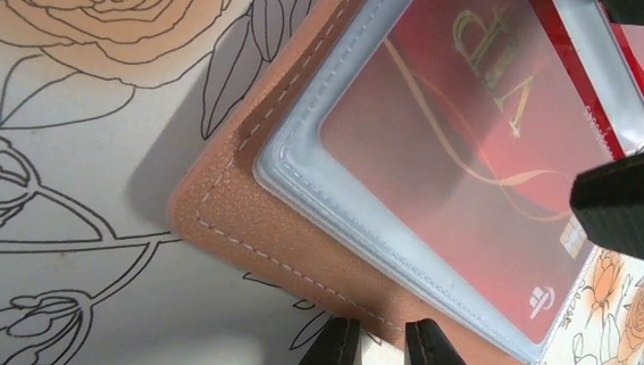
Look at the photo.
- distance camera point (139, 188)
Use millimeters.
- 73mm.
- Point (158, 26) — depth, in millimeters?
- 70mm.
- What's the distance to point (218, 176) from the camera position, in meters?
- 0.075m.
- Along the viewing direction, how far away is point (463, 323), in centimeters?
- 10.1cm.
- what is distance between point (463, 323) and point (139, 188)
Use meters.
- 0.068m.
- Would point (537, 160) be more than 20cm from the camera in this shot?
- No.
